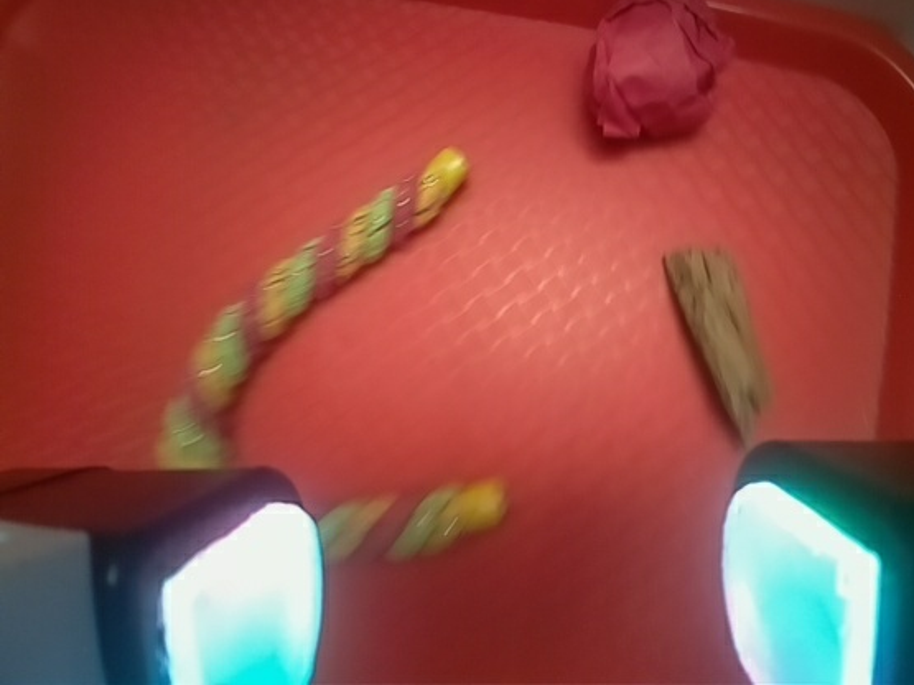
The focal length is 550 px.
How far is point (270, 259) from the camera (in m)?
0.192
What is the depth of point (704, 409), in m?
0.185
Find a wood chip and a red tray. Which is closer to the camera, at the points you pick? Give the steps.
Wood chip: at (720, 335), depth ≈ 17.6 cm
Red tray: at (247, 58), depth ≈ 20.3 cm
Depths: 17.6 < 20.3
Closer to the camera: wood chip
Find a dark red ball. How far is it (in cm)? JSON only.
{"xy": [661, 61], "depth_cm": 16.7}
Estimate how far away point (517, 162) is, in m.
0.197
